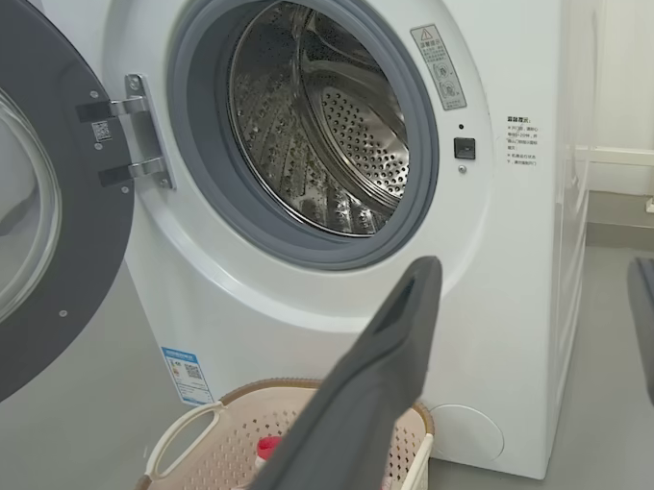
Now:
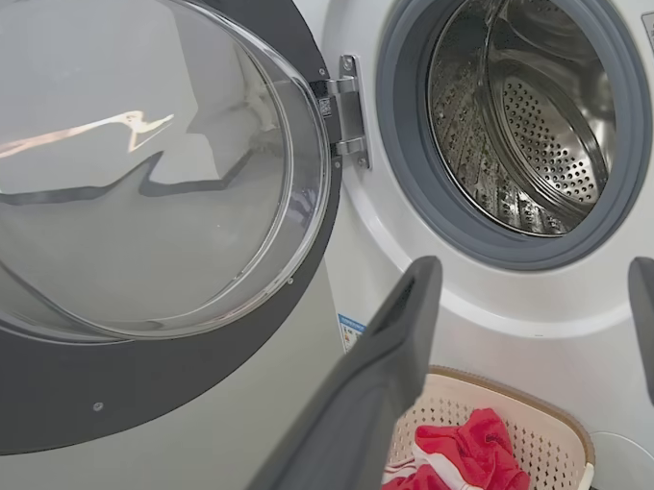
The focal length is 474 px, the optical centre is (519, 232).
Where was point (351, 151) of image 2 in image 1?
[149, 172]
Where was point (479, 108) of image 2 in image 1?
[299, 119]
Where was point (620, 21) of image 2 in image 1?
[394, 35]
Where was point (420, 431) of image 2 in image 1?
[262, 444]
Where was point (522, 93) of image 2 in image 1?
[342, 102]
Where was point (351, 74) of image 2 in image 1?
[139, 93]
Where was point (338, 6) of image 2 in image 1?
[116, 24]
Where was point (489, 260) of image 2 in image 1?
[310, 265]
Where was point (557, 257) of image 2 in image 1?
[375, 253]
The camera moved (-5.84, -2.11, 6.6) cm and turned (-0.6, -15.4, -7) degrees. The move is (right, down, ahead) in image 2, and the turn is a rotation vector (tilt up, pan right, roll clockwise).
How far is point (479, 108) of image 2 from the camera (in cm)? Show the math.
Match in image 1: (299, 119)
Lens distortion: small
Without the rotation = (299, 119) rotated by (0.6, 15.4, 7) degrees = (453, 106)
Parallax in x = 453 − 479 = -26 px
Pixels from centre = 453 − 519 = -66 px
Depth = (focal length × move right − pixels from centre × move ahead) / parallax = (474 × (-5.84) − (-66) × 6.6) / (-26) = (-2768.16 − (-435.6)) / (-26) = -2332.56 / (-26) = 89.7 cm
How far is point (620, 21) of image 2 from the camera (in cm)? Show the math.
Match in image 1: (394, 35)
Lens distortion: small
Without the rotation = (394, 35) rotated by (0.6, 15.4, 7) degrees = (548, 29)
Parallax in x = 548 − 620 = -72 px
Pixels from centre = 548 − 519 = 29 px
Depth = (focal length × move right − pixels from centre × move ahead) / parallax = (474 × (-5.84) − 29 × 6.6) / (-72) = (-2768.16 − 191.4) / (-72) = -2959.56 / (-72) = 41.1 cm
